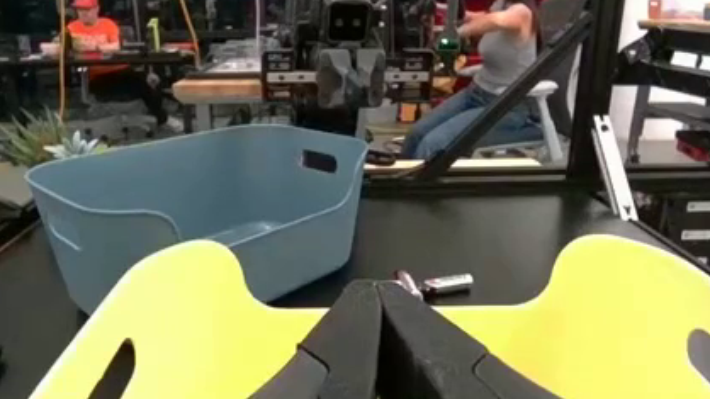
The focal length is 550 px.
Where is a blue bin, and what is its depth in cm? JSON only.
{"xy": [247, 185], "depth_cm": 66.1}
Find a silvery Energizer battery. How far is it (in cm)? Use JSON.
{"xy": [440, 286], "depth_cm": 48.7}
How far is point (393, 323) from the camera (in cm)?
8.6
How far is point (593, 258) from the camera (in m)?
0.305
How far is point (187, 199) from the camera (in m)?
0.611
